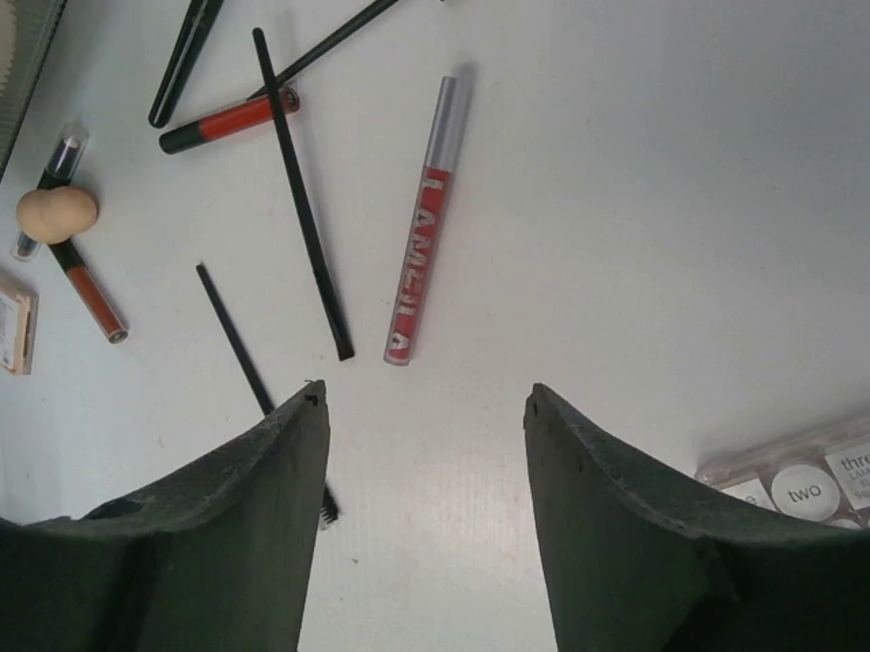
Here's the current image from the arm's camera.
<question>gripper to the thin black brush at pixel (333, 313): go left or go right? Tell me briefly.</question>
<answer>Pretty sure it's left.</answer>
<question>Give the distance from the end effector fingertips to the lip tube at pixel (442, 155). No need to be exact. Tell me briefly.</question>
<answer>About 15 cm from the lip tube at pixel (442, 155).</answer>
<question>What's the approach-axis offset to the thin black brush at pixel (333, 313) from the fingertips? No need to be exact. Tell me briefly.</question>
<answer>12 cm more.</answer>
